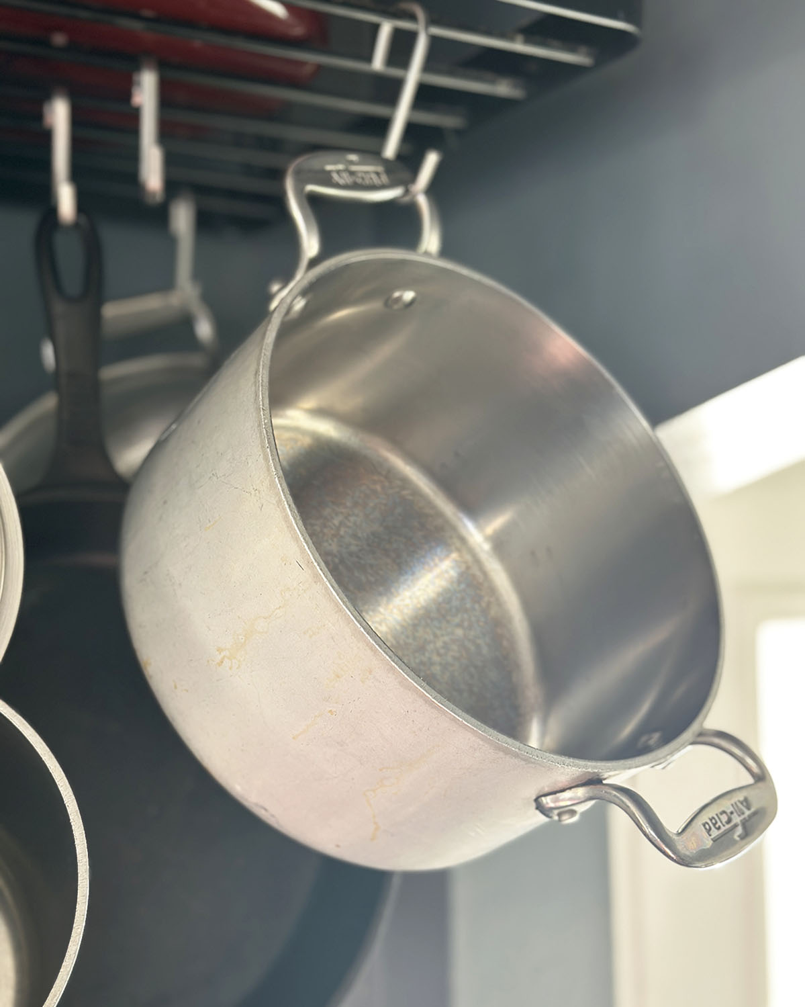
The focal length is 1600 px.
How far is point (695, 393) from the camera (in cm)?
76.4
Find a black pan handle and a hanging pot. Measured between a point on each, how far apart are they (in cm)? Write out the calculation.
Black pan handle: at (74, 359), depth ≈ 79.6 cm
Hanging pot: at (423, 569), depth ≈ 78.2 cm
Offset across the image ≈ 20.2 cm
Depth offset = 79.6 - 78.2 = 1.4 cm
Total distance = √(offset across the image² + depth offset²) = √(20.2² + 1.4²) = 20.2 cm
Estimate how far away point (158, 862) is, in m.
0.79
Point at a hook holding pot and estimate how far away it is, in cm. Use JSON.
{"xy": [149, 131], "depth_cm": 75.5}
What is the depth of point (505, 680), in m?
0.78
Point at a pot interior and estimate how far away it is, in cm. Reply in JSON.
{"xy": [494, 506], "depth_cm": 79.8}
